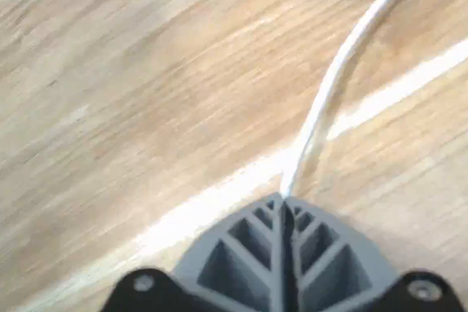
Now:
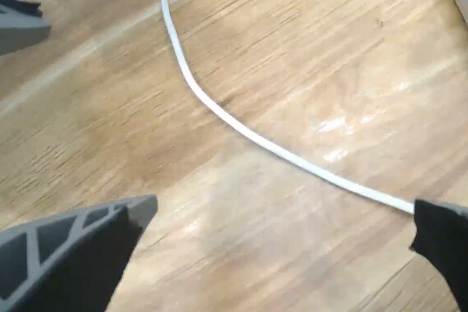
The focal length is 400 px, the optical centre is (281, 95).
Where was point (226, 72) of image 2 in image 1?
out of view
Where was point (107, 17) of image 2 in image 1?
[288, 118]
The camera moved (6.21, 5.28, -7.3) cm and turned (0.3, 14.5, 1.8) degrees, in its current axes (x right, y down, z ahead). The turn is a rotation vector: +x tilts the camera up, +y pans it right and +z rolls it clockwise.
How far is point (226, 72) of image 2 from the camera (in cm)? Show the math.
Match in image 1: out of view, so can't triangulate
Estimated depth ≈ 19.3 cm
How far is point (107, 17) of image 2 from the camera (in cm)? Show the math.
Match in image 1: (288, 118)
Lens distortion: small
Without the rotation = (288, 118) rotated by (-0.3, -14.5, -1.8) degrees = (186, 122)
Disparity in y = 122 − 17 = 105 px
Pixels from centre = 122 − 95 = 27 px
Depth = (focal length × move down − pixels from centre × move ahead) / disparity = (400 × 5.28 − 27 × (-7.3)) / 105 = (2112 − (-197.1)) / 105 = 2309.1 / 105 = 22.0 cm
